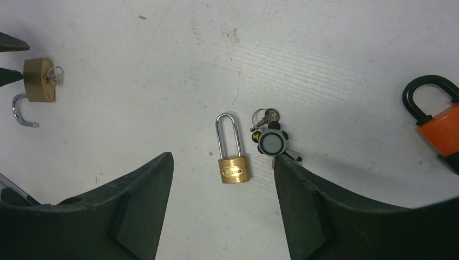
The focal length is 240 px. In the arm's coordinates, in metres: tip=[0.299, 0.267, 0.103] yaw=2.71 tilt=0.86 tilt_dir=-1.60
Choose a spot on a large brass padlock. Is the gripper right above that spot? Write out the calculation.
Large brass padlock: pixel (235, 174)
Spot straight below the gripper: (258, 142)
Gap right in the image ≈ -0.027 m
Gap up in the image ≈ -0.037 m
Image right, in the arm's axes = (cos(yaw), sin(yaw)) = (cos(2.71), sin(2.71)) = (-0.908, 0.418)
Image up, in the arm's axes = (-sin(yaw), cos(yaw)) = (-0.418, -0.908)
Move = gap right × image right + gap up × image up = -0.027 × (-0.908, 0.418) + (-0.037) × (-0.418, -0.908) = (0.040, 0.022) m
Target = tip + move = (0.299, 0.267) + (0.040, 0.022) = (0.339, 0.289) m
Length of the move = √(0.040² + 0.022²) = 0.046 m
Lined up (within 0.02 m)? 0.046 ≥ 0.02, so no
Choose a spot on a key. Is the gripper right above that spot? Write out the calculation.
Key: pixel (271, 113)
Spot straight below the gripper: (258, 142)
Gap right in the image ≈ 0.008 m
Gap up in the image ≈ 0.027 m
Image right, in the arm's axes = (cos(yaw), sin(yaw)) = (cos(2.71), sin(2.71)) = (-0.908, 0.418)
Image up, in the arm's axes = (-sin(yaw), cos(yaw)) = (-0.418, -0.908)
Move = gap right × image right + gap up × image up = 0.008 × (-0.908, 0.418) + 0.027 × (-0.418, -0.908) = (-0.019, -0.021) m
Target = tip + move = (0.299, 0.267) + (-0.019, -0.021) = (0.280, 0.246) m
Length of the move = √((-0.019)² + (-0.021)²) = 0.028 m
Lined up (within 0.02 m)? 0.028 ≥ 0.02, so no
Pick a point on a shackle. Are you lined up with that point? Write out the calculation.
Shackle: pixel (434, 79)
Spot straight below the gripper: (258, 142)
Gap right in the image ≈ 0.131 m
Gap up in the image ≈ 0.054 m
Image right, in the arm's axes = (cos(yaw), sin(yaw)) = (cos(2.71), sin(2.71)) = (-0.908, 0.418)
Image up, in the arm's axes = (-sin(yaw), cos(yaw)) = (-0.418, -0.908)
Move = gap right × image right + gap up × image up = 0.131 × (-0.908, 0.418) + 0.054 × (-0.418, -0.908) = (-0.142, 0.006) m
Target = tip + move = (0.299, 0.267) + (-0.142, 0.006) = (0.157, 0.273) m
Length of the move = √((-0.142)² + 0.006²) = 0.142 m
Lined up (within 0.02 m)? 0.142 ≥ 0.02, so no
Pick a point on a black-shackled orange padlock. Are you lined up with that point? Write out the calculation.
Black-shackled orange padlock: pixel (439, 127)
Spot straight below the gripper: (258, 142)
Gap right in the image ≈ 0.134 m
Gap up in the image ≈ 0.020 m
Image right, in the arm's axes = (cos(yaw), sin(yaw)) = (cos(2.71), sin(2.71)) = (-0.908, 0.418)
Image up, in the arm's axes = (-sin(yaw), cos(yaw)) = (-0.418, -0.908)
Move = gap right × image right + gap up × image up = 0.134 × (-0.908, 0.418) + 0.020 × (-0.418, -0.908) = (-0.130, 0.038) m
Target = tip + move = (0.299, 0.267) + (-0.130, 0.038) = (0.169, 0.305) m
Length of the move = √((-0.130)² + 0.038²) = 0.135 m
Lined up (within 0.02 m)? 0.135 ≥ 0.02, so no
